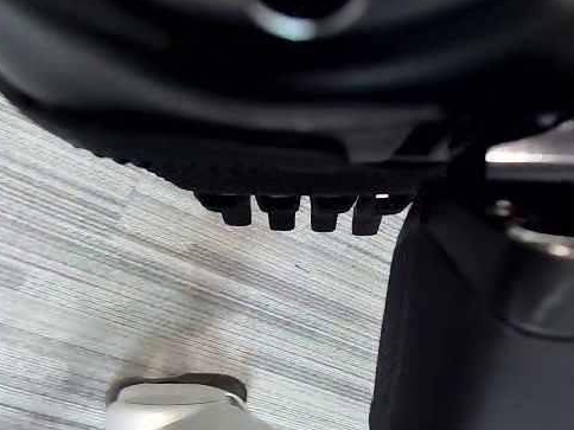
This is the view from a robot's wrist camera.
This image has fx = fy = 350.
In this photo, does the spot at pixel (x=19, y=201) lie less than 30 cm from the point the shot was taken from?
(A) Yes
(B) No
B
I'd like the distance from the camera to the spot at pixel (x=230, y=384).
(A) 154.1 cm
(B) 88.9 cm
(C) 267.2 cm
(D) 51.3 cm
D
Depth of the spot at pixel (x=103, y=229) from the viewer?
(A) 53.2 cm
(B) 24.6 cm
A
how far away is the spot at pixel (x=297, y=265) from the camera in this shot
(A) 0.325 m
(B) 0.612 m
B
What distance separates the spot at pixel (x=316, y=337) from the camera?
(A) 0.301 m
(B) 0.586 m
B
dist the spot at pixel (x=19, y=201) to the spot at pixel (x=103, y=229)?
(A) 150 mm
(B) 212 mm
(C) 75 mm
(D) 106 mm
D
